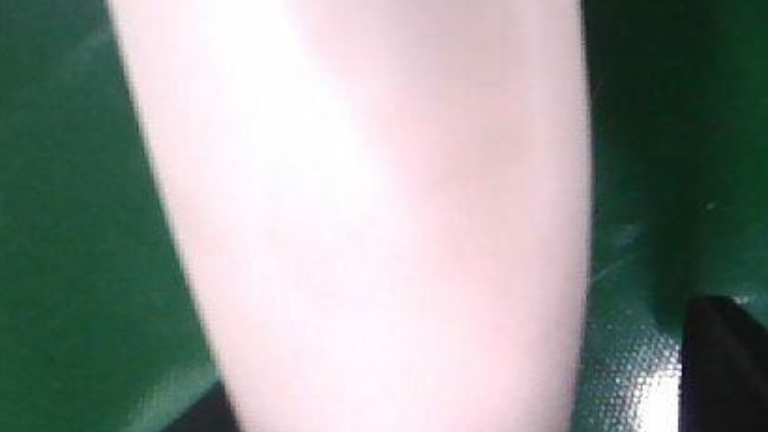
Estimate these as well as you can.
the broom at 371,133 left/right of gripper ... left
